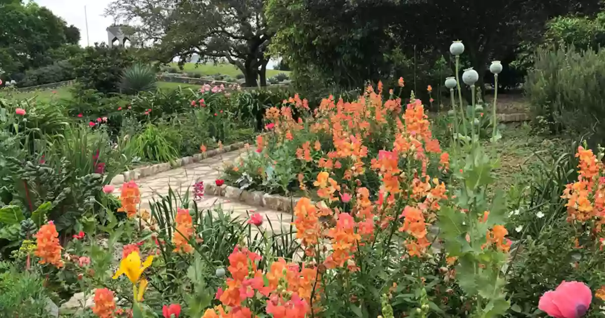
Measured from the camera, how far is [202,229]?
265cm

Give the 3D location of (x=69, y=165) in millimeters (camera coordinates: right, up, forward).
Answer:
(-1810, -49, 3844)

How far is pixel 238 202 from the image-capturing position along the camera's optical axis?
15.9ft

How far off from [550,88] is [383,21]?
365cm

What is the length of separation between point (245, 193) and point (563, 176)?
2.76m

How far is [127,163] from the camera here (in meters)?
5.94

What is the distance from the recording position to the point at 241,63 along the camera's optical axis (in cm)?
2142

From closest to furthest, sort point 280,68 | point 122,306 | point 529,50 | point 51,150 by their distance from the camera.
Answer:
point 122,306
point 51,150
point 529,50
point 280,68

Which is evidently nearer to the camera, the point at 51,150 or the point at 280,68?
the point at 51,150

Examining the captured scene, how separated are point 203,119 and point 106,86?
5333 mm

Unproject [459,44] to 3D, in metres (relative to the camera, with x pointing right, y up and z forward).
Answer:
(0.46, 0.33, 1.44)

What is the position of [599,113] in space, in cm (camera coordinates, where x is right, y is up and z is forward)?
(287, 44, 479)

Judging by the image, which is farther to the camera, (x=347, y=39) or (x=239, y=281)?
(x=347, y=39)

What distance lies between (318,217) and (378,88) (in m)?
4.40

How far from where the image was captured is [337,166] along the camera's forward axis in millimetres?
2469

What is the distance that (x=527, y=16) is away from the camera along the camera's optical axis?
908cm

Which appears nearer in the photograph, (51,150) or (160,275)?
(160,275)

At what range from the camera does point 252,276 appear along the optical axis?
132cm

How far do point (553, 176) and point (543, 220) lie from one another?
0.39 m

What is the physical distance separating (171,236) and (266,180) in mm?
2222

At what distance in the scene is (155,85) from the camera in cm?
1177

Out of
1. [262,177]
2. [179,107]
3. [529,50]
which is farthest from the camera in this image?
[529,50]

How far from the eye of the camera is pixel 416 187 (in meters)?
1.70
